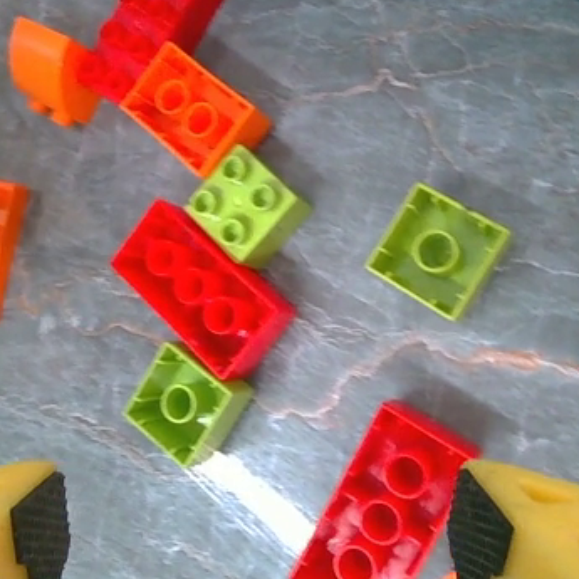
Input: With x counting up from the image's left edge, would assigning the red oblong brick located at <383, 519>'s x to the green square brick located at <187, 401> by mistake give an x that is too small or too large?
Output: too large
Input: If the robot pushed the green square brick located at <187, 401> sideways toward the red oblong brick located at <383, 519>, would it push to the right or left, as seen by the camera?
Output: right
